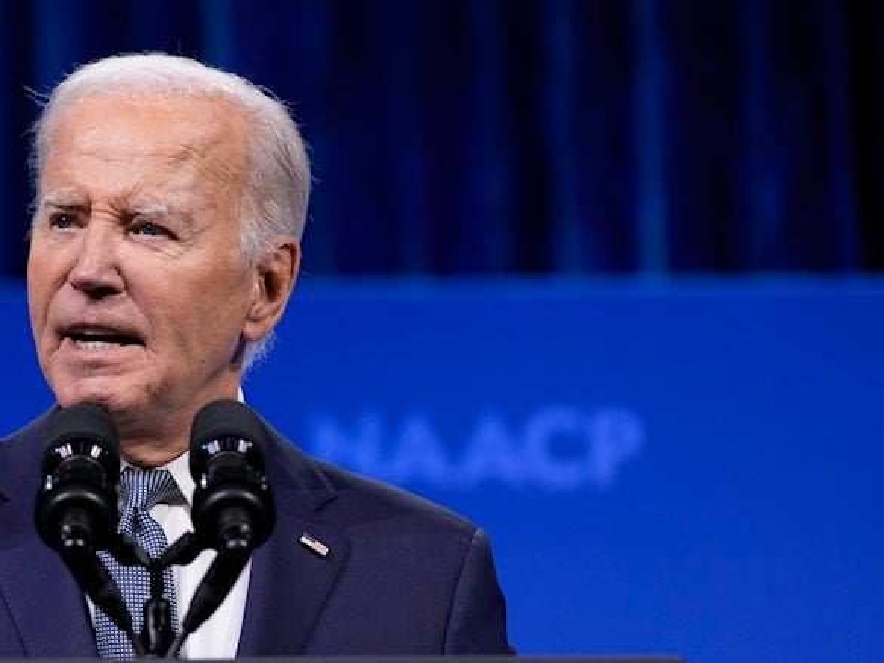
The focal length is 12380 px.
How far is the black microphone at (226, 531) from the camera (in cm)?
736.8
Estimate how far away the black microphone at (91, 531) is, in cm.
736.4
